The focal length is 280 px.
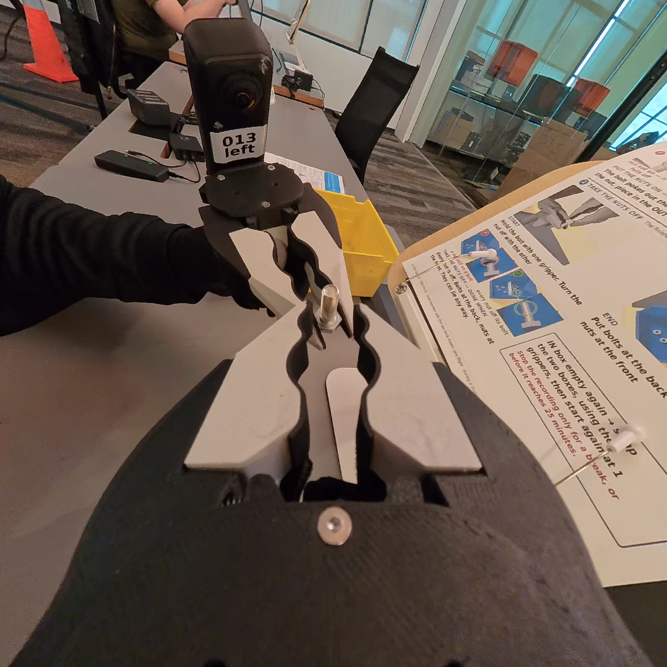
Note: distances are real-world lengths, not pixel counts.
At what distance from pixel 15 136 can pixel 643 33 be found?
715.0 cm

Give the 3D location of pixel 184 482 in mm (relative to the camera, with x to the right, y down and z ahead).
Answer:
(-32, 32, 60)

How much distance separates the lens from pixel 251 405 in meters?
0.078

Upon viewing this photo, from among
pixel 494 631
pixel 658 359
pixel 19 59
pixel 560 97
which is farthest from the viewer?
pixel 560 97

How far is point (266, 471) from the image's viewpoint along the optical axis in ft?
0.218

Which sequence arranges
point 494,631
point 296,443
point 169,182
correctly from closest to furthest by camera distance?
1. point 494,631
2. point 296,443
3. point 169,182

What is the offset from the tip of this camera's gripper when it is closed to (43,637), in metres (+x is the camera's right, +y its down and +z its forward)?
(-0.043, 0.059, -0.112)

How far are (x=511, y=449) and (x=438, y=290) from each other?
231 millimetres

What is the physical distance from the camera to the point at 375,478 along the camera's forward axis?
321 mm

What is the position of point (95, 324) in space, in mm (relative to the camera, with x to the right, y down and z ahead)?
(-306, -12, 359)

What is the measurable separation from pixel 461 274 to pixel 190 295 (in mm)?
288

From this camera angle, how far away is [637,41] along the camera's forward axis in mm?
3863

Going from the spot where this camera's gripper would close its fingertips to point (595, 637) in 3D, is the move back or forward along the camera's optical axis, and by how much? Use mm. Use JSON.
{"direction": "back", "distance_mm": 112}

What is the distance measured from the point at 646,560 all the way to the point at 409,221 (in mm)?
2771

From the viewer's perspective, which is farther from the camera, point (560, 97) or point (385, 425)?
point (560, 97)

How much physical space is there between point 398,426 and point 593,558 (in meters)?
0.169

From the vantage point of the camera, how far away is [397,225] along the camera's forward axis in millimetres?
2456

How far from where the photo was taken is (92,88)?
157.3 centimetres

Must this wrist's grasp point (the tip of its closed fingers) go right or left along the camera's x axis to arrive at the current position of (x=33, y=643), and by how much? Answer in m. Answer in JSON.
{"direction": "left", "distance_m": 0.044}

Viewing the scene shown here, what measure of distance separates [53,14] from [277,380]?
4.957 metres

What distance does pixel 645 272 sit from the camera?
0.201 m

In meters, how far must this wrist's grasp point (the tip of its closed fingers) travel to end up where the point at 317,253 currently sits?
0.061

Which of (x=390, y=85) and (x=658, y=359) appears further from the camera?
(x=390, y=85)

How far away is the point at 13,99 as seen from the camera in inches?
80.24

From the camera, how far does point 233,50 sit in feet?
0.473

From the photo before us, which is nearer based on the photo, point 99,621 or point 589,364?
point 99,621

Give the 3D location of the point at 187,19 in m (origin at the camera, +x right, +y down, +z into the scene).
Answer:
(-0.762, -1.633, 1.456)
